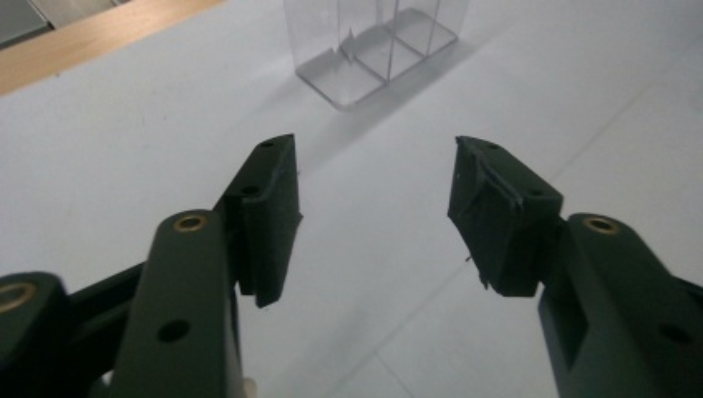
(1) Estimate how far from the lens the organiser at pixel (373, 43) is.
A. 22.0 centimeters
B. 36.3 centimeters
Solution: A
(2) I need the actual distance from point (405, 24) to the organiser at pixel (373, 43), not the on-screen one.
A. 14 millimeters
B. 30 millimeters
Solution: B
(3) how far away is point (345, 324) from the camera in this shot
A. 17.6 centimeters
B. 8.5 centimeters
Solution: A
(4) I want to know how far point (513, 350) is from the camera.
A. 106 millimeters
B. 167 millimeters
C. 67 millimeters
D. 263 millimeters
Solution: B
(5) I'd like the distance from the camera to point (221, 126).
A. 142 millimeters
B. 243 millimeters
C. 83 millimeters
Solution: B
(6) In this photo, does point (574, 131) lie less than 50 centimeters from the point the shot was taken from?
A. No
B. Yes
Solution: B
